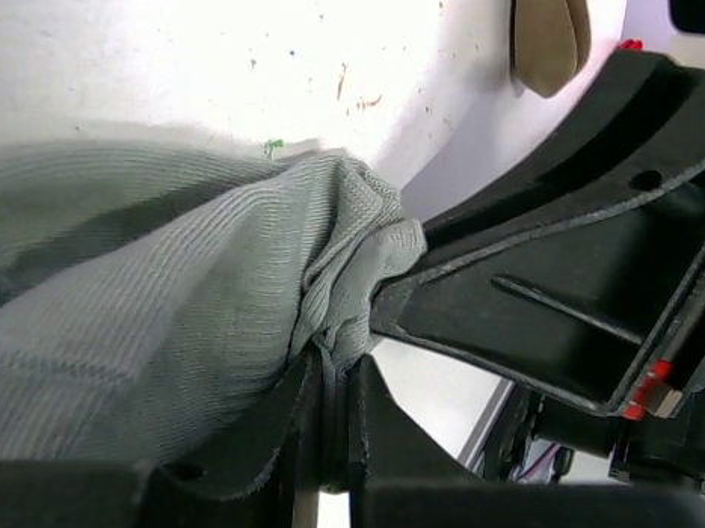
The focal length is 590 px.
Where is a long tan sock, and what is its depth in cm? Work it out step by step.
Position in the image: (551, 14)
Edges: (513, 9), (588, 12)
Apparent size = √((588 − 513)² + (12 − 9)²) = 75 px
Actual size ≈ 2.9 cm
Distance = focal length × actual size / apparent size = 590 × 2.9 / 75 = 22.8 cm
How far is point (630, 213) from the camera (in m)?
0.154
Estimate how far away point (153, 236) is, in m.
0.094
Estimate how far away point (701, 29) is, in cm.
19.7
